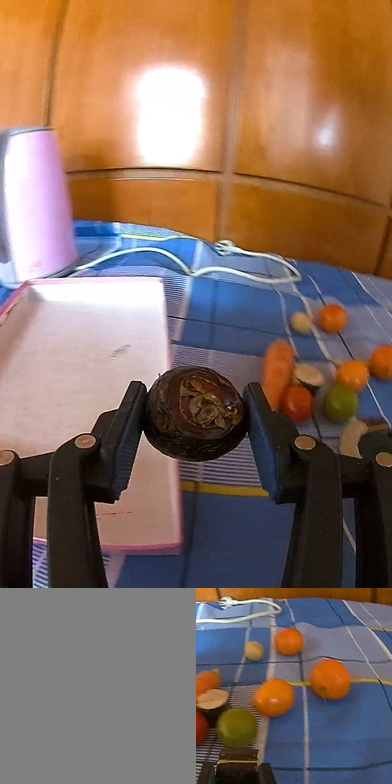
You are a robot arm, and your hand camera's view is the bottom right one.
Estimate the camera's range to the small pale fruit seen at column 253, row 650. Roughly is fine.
27 centimeters.

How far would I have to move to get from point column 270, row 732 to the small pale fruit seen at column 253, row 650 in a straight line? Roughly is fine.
13 centimeters.

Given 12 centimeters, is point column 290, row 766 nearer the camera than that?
Nope.

